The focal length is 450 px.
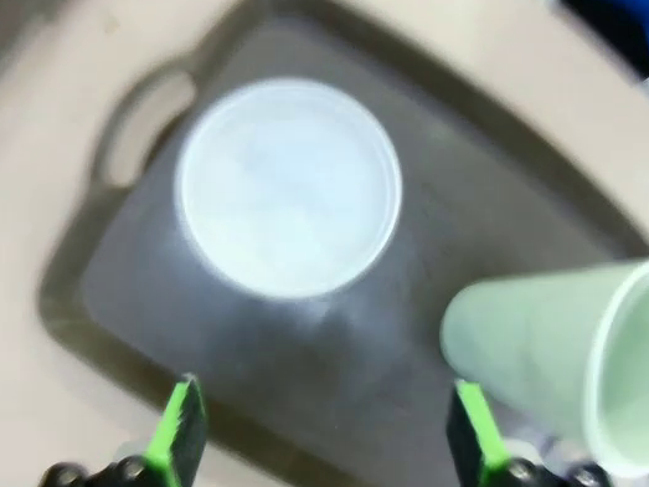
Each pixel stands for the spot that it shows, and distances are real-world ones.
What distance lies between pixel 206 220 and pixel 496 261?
0.194 metres

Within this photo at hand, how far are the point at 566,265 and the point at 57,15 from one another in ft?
1.412

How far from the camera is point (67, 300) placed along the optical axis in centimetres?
25.2

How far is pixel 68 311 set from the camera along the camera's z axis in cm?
25.0

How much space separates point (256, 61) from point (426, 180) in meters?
0.139

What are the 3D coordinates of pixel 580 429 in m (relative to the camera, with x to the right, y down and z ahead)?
(0.094, 0.066, 0.136)

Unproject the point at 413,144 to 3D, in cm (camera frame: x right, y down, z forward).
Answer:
(6.0, -6.6, 29.3)

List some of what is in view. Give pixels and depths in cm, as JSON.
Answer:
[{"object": "green tumbler", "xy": [576, 350], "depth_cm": 14.1}, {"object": "white bowl", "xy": [288, 186], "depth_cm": 25.3}]

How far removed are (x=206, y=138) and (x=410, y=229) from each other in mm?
140

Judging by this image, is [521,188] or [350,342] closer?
[350,342]

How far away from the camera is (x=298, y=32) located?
11.47 inches

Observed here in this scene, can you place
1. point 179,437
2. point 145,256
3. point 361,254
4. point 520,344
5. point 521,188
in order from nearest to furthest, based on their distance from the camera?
point 179,437
point 520,344
point 361,254
point 145,256
point 521,188

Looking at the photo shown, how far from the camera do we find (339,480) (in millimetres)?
264

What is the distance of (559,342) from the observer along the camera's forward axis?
0.506ft

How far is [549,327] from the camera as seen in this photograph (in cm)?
16.4

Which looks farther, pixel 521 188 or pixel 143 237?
pixel 521 188

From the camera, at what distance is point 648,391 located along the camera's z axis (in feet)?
0.535

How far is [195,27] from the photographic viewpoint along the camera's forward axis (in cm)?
28.6
